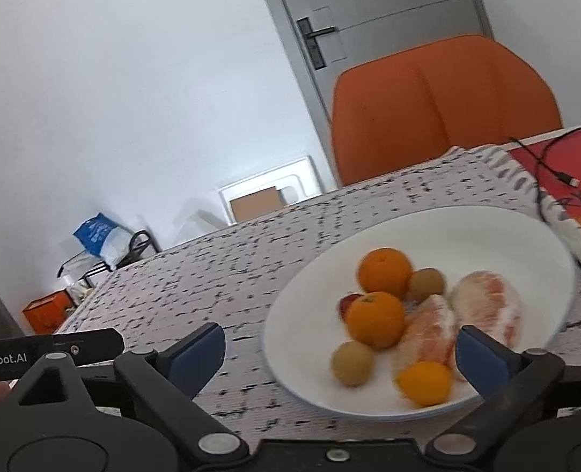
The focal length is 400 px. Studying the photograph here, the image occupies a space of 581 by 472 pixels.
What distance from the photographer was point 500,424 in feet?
0.19

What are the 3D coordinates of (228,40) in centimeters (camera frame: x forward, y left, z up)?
(161.5, 29.3, 86.0)

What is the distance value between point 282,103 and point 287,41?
279mm

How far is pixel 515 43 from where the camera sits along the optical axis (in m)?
1.24

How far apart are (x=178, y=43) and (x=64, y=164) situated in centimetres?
94.9

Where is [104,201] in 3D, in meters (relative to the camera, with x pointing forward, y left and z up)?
(2.038, 1.029, 0.183)

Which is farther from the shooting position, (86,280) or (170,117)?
(86,280)

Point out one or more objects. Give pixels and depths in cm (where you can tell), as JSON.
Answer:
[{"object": "black cable", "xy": [541, 162]}, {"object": "white plate", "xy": [515, 233], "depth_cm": 25.2}, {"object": "small red fruit", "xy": [347, 304]}, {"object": "small mandarin", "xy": [425, 383], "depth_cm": 18.4}]

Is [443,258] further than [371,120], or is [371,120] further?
[371,120]

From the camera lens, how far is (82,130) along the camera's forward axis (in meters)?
1.88

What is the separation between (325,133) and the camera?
1740 mm

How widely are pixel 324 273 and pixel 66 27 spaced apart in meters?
2.11

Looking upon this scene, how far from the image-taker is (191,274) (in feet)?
1.68

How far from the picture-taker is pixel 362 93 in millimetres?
756

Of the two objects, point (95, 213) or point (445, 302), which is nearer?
point (445, 302)

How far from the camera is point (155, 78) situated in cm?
172.6

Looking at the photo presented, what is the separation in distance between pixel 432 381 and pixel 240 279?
28.4 cm

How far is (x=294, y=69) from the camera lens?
5.358 ft
